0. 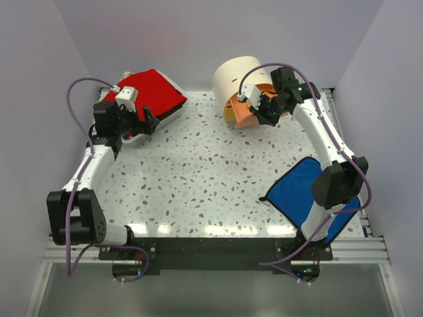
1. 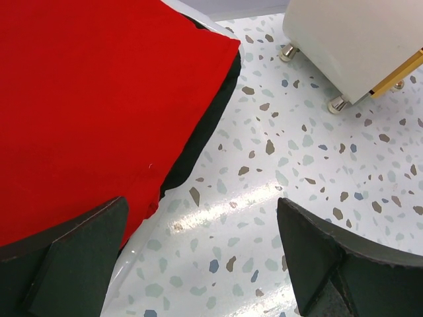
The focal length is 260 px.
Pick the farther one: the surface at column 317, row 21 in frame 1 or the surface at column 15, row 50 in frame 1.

The surface at column 317, row 21 in frame 1 is more distant.

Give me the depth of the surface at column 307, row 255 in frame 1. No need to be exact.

I'd estimate 4 inches.

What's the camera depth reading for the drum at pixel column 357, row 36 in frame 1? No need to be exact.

Approximately 12 inches.

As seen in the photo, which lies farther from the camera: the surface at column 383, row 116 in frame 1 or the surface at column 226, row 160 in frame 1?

The surface at column 383, row 116 in frame 1 is more distant.

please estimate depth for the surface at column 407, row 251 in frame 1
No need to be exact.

The depth is 15 inches.

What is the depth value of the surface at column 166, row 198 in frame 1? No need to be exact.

Depth: 13 inches.

